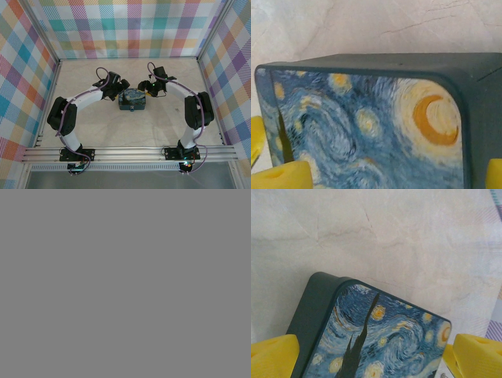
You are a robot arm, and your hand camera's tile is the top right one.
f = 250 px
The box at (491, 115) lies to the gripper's right.
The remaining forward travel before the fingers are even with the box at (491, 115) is 2.0 centimeters.
